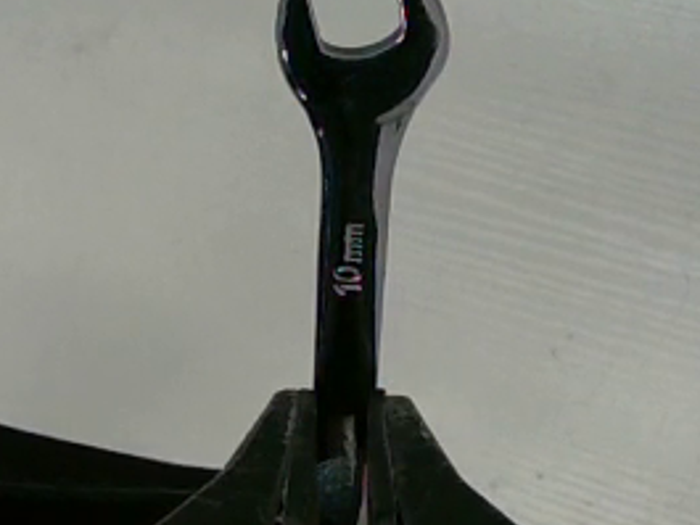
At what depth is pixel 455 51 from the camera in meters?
0.35

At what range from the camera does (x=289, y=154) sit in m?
0.39

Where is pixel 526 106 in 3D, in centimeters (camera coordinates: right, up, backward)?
(5.7, 5.0, -33.9)

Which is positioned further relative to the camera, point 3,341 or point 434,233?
point 3,341

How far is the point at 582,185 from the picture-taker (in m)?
0.33

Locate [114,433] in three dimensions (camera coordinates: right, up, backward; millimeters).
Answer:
(-102, -74, -449)

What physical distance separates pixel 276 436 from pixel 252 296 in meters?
0.28

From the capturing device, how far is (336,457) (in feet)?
0.45

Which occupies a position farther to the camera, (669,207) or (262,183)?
(262,183)

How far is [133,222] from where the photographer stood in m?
0.43

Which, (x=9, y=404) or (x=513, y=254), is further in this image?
(x=9, y=404)

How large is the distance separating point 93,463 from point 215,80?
25.4cm

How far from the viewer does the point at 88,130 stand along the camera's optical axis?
442 millimetres

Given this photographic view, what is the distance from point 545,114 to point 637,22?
0.132ft

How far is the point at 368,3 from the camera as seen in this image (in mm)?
365

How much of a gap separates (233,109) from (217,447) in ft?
0.44

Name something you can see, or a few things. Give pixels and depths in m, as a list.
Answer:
- silver wrench (352, 141): 0.135 m

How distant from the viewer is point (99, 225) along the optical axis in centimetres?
44.3
